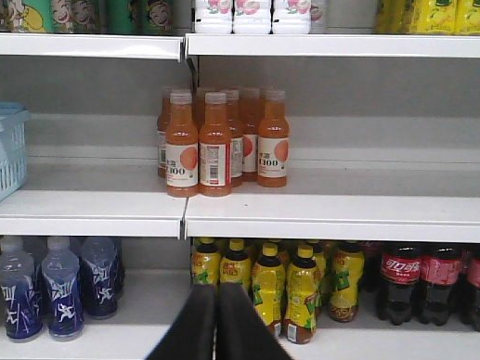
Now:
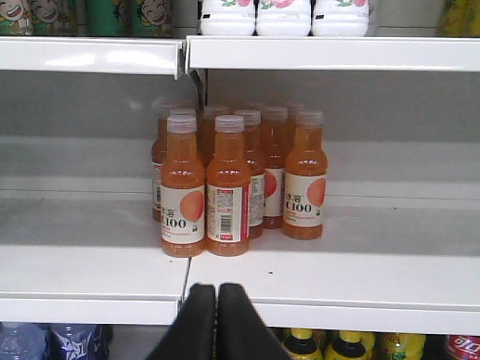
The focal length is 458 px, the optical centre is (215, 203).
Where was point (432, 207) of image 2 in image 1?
[374, 168]
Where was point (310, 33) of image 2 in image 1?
[271, 32]
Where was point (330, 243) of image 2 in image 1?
[292, 189]
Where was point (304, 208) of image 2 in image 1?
[272, 163]
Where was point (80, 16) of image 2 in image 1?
[102, 19]
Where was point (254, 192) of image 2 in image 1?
[235, 151]
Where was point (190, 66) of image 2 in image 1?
[188, 54]
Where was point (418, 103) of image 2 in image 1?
[361, 86]
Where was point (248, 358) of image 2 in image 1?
on the gripper
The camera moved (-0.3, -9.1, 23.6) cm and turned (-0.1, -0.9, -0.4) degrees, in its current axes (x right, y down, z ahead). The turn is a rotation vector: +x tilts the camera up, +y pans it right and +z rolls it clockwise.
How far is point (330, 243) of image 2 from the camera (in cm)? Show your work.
Same point in image 1: (292, 189)
Lens distortion: small
Without the rotation = (292, 189) rotated by (0.1, 0.9, 0.4) degrees = (300, 189)
Disparity in y = 189 - 243 = -54 px
Pixels from centre = 189 - 203 = -14 px
Depth = (focal length * move down - pixels from centre * move ahead) / disparity = (458 * (-9.1) - (-14) * 23.6) / (-54) = (-4167.8 - (-330.4)) / (-54) = -3837.4 / (-54) = 71.1 cm
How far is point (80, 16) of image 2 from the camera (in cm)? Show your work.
Same point in image 1: (102, 19)
Lens distortion: small
Without the rotation = (102, 19) rotated by (0.1, 0.9, 0.4) degrees = (111, 18)
Disparity in x = 111 - 80 = 31 px
Pixels from centre = 111 - 215 = -104 px
Depth = (focal length * move right - pixels from centre * move ahead) / disparity = (458 * (-0.3) - (-104) * 23.6) / 31 = (-137.4 - (-2454.4)) / 31 = 2317 / 31 = 74.7 cm
